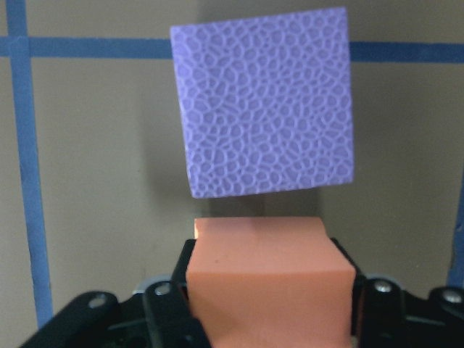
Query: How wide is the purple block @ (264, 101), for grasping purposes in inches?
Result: 2.3
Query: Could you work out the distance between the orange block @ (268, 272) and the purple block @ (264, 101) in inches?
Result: 2.3
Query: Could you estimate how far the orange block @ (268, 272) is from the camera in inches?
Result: 4.4
